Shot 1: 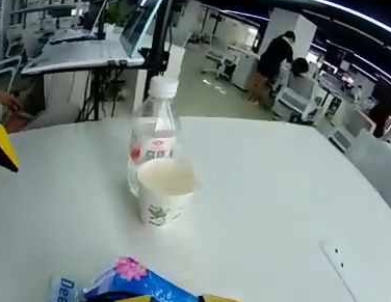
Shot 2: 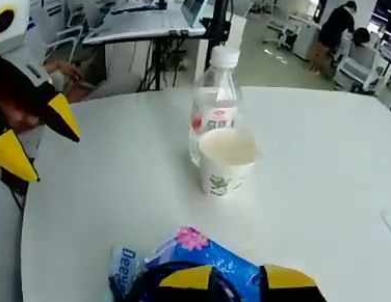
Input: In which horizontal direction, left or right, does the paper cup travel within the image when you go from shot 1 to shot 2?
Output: right
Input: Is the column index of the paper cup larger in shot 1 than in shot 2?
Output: no
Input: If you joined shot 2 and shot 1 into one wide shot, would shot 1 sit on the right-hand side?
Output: yes
